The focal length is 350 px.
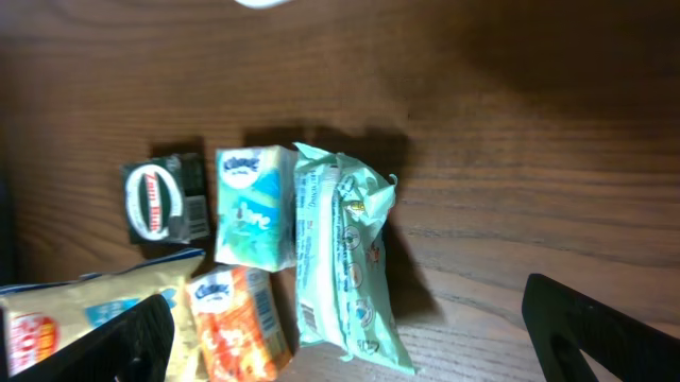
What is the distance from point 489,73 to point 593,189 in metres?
0.076

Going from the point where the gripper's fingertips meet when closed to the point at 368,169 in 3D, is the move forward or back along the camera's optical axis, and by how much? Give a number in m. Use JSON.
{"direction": "forward", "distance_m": 0.079}

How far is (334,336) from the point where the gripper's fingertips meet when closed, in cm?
9.4

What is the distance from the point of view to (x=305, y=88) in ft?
0.731

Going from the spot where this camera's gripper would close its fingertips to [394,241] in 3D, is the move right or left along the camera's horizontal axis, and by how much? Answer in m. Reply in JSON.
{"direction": "right", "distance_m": 0.034}

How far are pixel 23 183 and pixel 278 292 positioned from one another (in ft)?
1.090

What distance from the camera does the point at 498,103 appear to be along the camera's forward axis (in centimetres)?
17.8

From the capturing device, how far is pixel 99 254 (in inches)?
12.58

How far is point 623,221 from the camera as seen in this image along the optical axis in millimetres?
159

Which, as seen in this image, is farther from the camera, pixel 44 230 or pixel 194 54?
pixel 44 230

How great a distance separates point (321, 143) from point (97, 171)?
9.07 inches

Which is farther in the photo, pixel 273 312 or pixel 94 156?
pixel 94 156

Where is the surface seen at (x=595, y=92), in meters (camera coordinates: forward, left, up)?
(0.161, -0.122, 0.046)

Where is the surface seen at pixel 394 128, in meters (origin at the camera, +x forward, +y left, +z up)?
(0.201, -0.034, 0.035)

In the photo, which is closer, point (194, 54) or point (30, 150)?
point (194, 54)

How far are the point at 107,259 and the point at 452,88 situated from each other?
0.325m

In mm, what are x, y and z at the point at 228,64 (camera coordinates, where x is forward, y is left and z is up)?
(246, 77, 90)

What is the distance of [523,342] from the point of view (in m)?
0.178

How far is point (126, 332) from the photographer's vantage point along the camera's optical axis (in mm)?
77

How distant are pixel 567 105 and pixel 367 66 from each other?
0.351 ft

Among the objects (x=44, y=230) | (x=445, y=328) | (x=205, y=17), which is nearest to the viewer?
(x=445, y=328)

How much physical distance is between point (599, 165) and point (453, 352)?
0.405 ft

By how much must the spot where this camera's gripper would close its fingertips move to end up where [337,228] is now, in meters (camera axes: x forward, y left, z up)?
(0.075, 0.000, 0.016)

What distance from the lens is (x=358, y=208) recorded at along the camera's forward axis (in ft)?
0.553

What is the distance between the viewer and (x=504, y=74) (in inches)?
6.92

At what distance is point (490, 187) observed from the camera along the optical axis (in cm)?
18.1

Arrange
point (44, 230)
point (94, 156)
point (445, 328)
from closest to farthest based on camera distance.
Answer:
point (445, 328) < point (94, 156) < point (44, 230)
